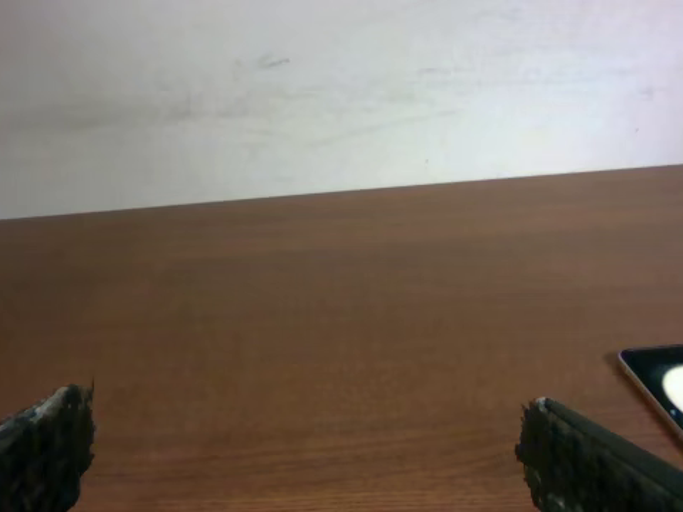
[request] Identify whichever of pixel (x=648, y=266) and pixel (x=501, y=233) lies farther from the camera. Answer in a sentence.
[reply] Pixel (x=501, y=233), it's more distant.
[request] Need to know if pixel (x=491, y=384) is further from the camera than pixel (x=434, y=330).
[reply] no
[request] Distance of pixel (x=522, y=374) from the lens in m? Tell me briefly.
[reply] Looks like 0.330m.
